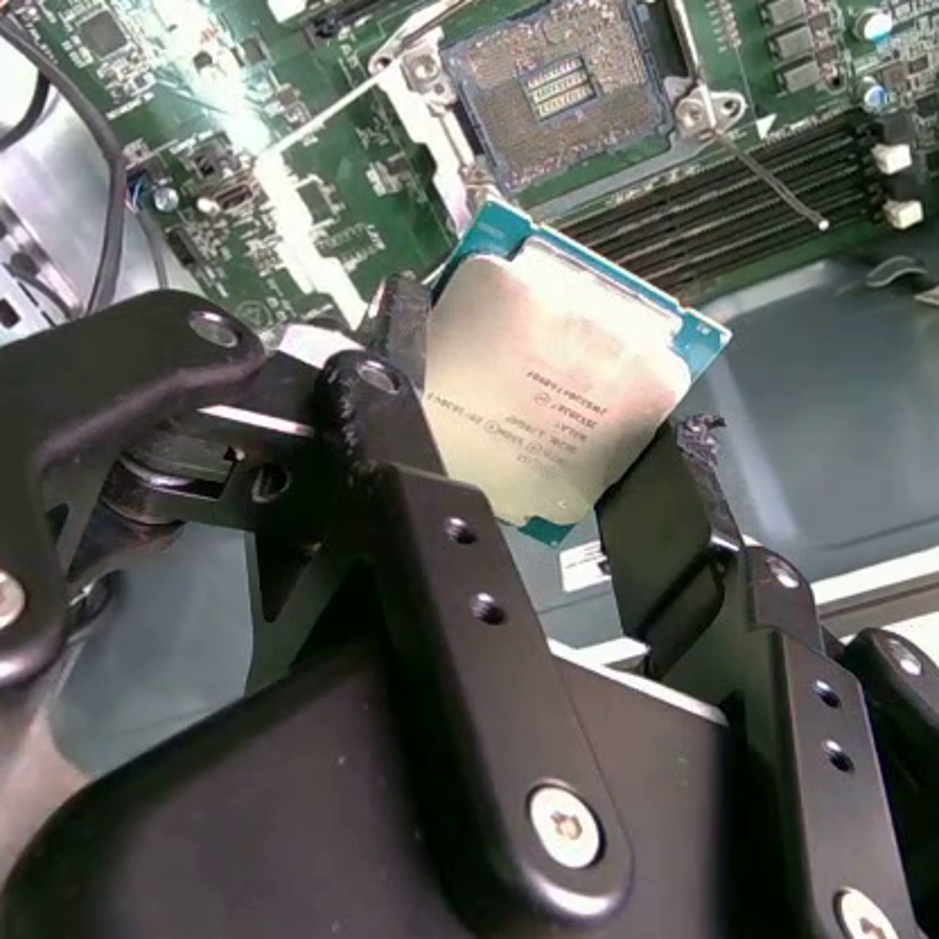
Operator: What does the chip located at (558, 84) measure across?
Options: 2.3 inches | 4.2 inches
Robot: 2.3 inches
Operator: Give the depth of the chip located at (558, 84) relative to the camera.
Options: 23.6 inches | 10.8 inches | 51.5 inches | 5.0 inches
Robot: 10.8 inches
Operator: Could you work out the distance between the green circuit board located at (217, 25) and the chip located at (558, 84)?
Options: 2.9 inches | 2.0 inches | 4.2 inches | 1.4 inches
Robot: 4.2 inches
